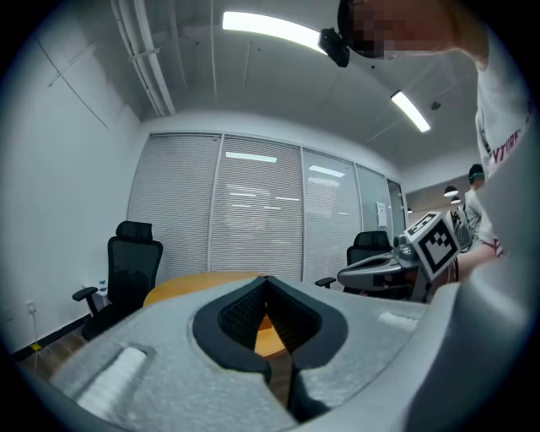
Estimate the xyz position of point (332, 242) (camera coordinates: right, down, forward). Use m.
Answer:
(0.888, 0.394, 1.650)

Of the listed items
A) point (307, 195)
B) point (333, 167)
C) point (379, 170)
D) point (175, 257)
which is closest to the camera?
point (175, 257)

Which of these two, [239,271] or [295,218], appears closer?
[239,271]

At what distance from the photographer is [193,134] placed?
1394 mm

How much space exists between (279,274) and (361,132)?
3.375 meters

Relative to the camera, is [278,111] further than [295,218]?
Yes

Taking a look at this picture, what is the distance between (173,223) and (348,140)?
125.62 inches

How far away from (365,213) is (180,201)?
2753 mm

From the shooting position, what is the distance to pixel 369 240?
40.64 inches

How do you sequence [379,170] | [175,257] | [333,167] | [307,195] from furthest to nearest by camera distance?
[379,170], [333,167], [307,195], [175,257]

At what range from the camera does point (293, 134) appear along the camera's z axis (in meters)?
1.760

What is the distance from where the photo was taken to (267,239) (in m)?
1.440

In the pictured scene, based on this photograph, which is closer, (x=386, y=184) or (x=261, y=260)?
(x=261, y=260)

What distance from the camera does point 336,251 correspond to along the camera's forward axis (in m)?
1.647

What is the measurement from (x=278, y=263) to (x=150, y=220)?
5.138ft

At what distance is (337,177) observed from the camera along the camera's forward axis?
72.71 inches

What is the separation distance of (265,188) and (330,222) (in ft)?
3.319

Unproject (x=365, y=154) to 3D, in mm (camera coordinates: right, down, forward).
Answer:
(2032, -1261, 2163)

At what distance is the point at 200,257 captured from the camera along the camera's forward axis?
1239mm

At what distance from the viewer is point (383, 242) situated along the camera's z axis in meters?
0.906

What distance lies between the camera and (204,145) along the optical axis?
142.0cm

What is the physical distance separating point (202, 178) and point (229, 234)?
28.74 inches

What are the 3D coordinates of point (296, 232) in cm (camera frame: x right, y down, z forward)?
(33.7, 22.2, 154.1)
